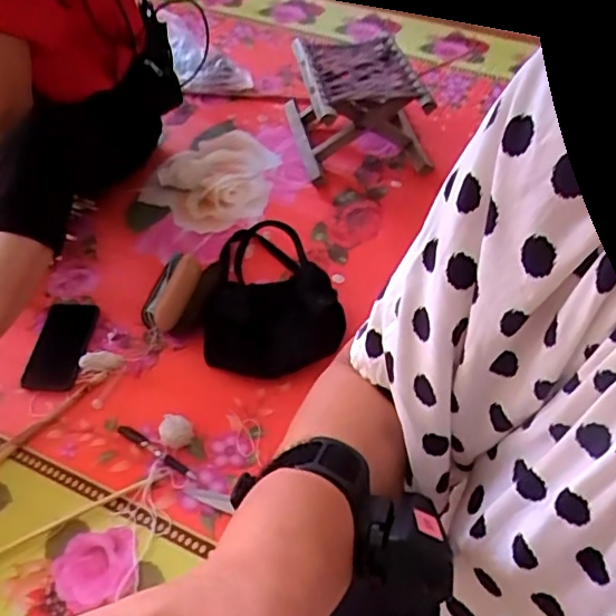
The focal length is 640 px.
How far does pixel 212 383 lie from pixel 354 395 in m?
0.605

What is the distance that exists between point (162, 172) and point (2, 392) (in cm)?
52.4

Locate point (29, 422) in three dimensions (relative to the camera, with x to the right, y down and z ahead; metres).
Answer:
(-0.385, 0.158, 0.882)

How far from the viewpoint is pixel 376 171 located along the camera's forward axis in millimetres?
1309

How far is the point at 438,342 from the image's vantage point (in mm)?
312

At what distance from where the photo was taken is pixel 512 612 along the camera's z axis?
31.8cm

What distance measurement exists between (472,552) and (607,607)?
6.8cm

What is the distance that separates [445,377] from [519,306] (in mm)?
63

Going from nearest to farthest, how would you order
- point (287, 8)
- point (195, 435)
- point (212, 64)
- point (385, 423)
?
1. point (385, 423)
2. point (195, 435)
3. point (212, 64)
4. point (287, 8)

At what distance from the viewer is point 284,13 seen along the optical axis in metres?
1.856

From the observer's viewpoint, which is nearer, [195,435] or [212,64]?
[195,435]

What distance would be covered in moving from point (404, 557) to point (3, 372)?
2.714 ft

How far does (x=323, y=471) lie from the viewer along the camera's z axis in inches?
11.77

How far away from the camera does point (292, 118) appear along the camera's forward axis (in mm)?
1436

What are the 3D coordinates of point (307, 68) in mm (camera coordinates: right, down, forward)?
(-1, -497, 1325)

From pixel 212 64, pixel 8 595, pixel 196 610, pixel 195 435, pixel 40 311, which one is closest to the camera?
pixel 196 610

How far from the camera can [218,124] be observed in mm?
1390

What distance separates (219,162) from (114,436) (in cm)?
61.7

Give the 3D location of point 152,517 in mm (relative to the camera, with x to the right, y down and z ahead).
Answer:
(-199, 267, 814)

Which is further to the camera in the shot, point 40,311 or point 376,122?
point 376,122

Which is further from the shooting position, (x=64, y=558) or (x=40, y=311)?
(x=40, y=311)

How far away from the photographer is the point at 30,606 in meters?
0.738

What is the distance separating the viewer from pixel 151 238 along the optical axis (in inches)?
45.33
